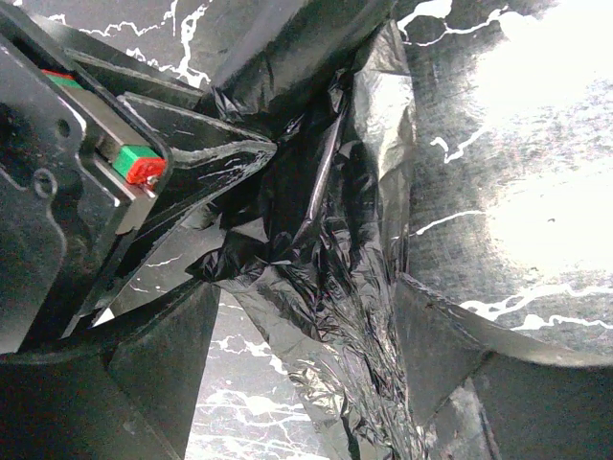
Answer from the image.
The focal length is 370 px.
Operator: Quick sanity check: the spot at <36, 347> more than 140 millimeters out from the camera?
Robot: No
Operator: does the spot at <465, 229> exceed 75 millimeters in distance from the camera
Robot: Yes
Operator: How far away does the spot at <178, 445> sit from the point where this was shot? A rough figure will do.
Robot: The spot at <178, 445> sits about 105 millimeters away.
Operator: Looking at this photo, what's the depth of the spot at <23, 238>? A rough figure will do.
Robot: Somewhere near 65 millimeters.
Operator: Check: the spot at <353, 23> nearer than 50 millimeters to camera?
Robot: No
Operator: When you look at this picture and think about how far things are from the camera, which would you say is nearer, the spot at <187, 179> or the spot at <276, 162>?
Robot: The spot at <187, 179> is in front.
